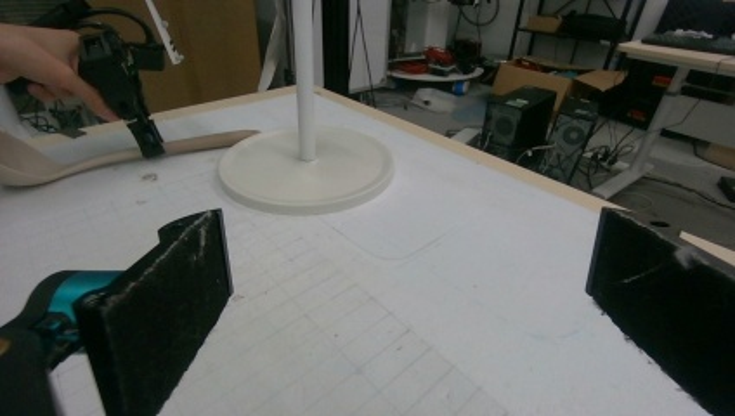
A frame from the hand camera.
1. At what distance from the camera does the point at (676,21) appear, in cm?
Looks like 232.2 cm.
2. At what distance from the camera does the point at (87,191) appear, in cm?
Looks like 40.4 cm.
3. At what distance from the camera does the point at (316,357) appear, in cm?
Looks like 24.5 cm.
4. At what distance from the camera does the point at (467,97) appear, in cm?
Looks like 284.4 cm.
